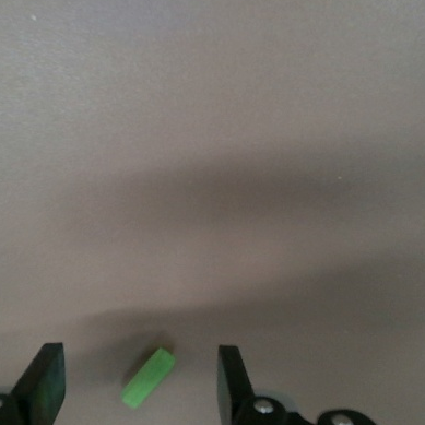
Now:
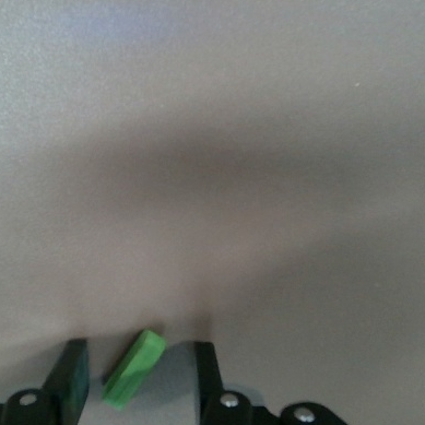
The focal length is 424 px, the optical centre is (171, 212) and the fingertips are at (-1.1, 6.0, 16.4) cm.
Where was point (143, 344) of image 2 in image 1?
[156, 351]
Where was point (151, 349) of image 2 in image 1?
[164, 356]
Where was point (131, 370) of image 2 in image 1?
[148, 373]
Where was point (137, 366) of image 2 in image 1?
[153, 370]
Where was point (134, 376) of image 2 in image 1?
[151, 379]
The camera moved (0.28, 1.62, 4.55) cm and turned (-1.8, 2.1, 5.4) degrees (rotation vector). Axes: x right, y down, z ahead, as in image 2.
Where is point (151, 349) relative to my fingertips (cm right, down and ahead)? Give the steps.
In image 1: (164, 356)
Lens distortion: too large to triangulate
Estimated depth ~ 15.2 cm
Right of the camera = (x - centre x) * depth / focal length = (151 - 171) * 15.2 / 424 = -0.7 cm
Down from the camera = (y - centre y) * depth / focal length = (349 - 212) * 15.2 / 424 = 4.9 cm
Offset = (right, down, depth) - fingertips = (-0.7, 4.9, 15.2) - (-1.1, 6.0, 16.4) = (0.4, -1.1, -1.2) cm
Between the fingers? maybe
